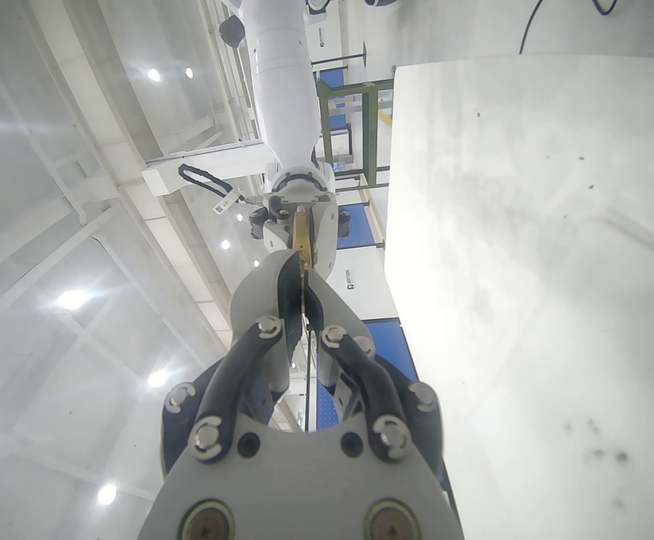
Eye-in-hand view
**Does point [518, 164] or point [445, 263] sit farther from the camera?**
point [445, 263]

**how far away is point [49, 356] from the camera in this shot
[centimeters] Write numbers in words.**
two hundred thirty centimetres

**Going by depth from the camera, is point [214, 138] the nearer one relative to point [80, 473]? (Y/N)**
N

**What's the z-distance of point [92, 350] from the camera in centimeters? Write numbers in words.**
two hundred seventy-one centimetres

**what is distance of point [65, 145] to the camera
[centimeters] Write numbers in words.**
two hundred sixty-one centimetres

